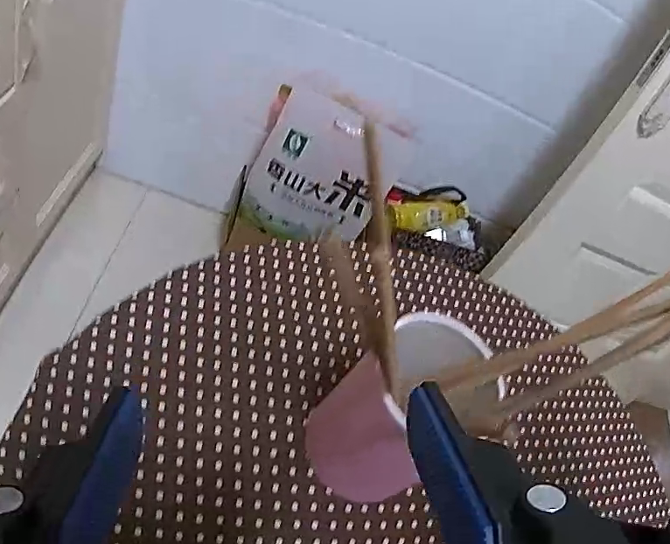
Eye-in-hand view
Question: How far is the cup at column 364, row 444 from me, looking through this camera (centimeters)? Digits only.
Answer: 27

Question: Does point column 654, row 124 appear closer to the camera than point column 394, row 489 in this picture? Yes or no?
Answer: No

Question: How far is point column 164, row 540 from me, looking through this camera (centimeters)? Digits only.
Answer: 26

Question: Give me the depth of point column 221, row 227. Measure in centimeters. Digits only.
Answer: 133

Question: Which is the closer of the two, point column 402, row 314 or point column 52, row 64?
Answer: point column 402, row 314

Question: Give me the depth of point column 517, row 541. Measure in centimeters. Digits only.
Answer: 7

